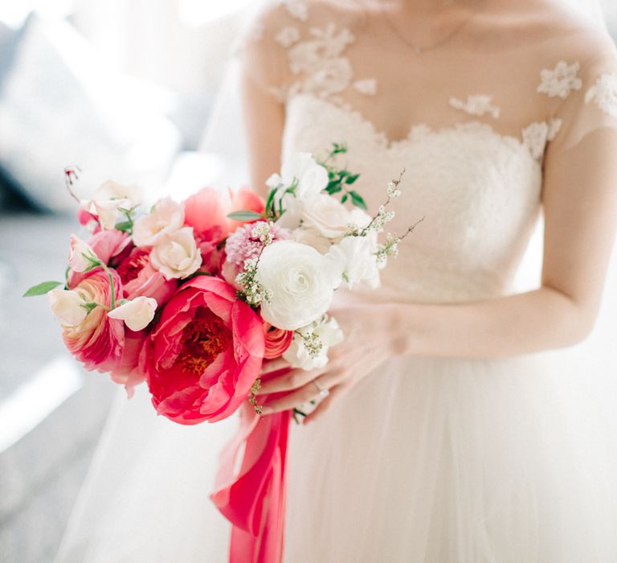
Relative to the camera, the bridal bouquet at pixel (215, 283) sits at a depth of 0.717 metres.
Relative to the camera, pixel (541, 113) sits at a depth of 0.955 metres.
Relative to the camera, pixel (541, 74) sits at a depth of 0.954 metres.
Relative to the camera, pixel (436, 10) sits at a depth of 1.031 metres.
Relative to the camera, pixel (578, 104) sits at a depth of 0.924 metres.
